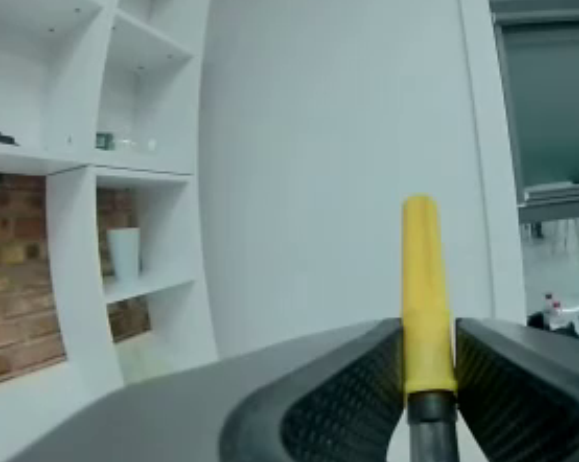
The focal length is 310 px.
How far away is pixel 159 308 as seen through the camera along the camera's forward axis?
0.971m

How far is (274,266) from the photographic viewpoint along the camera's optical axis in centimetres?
117.2

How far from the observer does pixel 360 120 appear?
0.969 m

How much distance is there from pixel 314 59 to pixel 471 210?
0.746m

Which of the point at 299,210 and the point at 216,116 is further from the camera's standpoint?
the point at 216,116

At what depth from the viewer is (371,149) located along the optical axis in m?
0.962

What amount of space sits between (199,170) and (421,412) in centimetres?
129.5

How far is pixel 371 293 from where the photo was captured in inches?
39.86

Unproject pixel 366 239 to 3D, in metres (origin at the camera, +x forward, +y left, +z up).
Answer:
(0.999, -0.237, -0.030)

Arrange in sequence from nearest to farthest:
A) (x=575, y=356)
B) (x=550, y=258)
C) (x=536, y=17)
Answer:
(x=575, y=356) → (x=536, y=17) → (x=550, y=258)

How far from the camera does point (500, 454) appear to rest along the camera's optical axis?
0.251 feet

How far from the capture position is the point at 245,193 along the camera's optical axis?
120.2 cm

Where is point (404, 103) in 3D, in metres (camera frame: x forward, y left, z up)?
(0.894, -0.336, 0.401)

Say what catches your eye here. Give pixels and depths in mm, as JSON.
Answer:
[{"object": "screwdriver", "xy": [427, 289], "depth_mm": 119}]

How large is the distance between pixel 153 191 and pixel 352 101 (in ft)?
2.132

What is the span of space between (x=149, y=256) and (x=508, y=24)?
1525mm

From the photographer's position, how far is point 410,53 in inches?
34.09

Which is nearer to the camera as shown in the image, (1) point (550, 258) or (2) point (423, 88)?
(2) point (423, 88)
